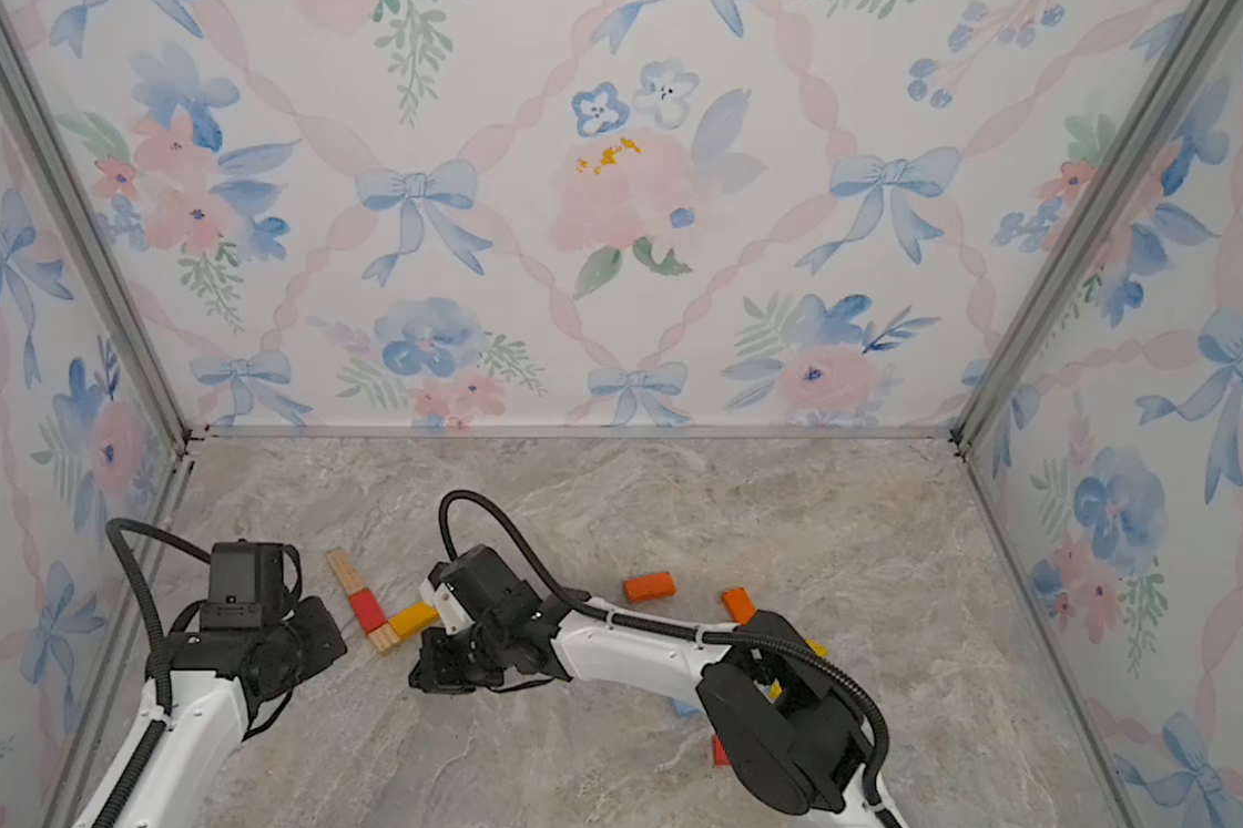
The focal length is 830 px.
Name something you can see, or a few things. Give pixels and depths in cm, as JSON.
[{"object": "red rectangular block", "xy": [367, 611], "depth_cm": 103.5}]
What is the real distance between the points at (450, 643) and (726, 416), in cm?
60.6
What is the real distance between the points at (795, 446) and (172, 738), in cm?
97.2
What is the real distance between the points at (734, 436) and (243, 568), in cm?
81.0
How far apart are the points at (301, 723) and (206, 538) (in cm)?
31.8
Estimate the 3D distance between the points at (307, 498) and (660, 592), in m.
0.504
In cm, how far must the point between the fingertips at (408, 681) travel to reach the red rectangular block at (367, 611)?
11.7
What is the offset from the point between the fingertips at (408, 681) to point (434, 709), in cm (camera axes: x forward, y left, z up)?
-1.1, -3.1, -3.1
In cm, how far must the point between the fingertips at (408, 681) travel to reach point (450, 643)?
10.9
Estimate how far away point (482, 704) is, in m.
0.961
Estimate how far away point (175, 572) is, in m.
1.080
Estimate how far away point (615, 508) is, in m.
1.148
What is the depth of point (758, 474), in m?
1.191
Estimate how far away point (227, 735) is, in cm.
56.7
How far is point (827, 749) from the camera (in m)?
0.604
